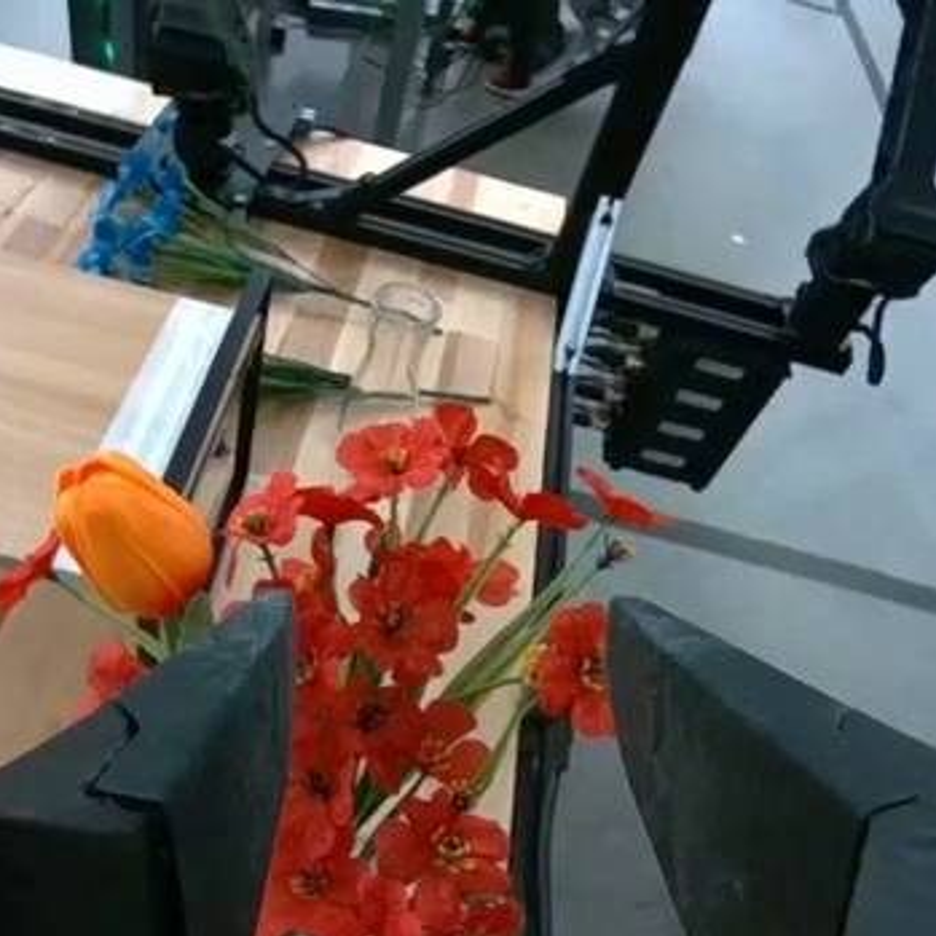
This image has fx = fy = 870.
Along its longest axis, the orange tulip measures 2 inches.
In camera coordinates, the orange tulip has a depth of 8 inches.
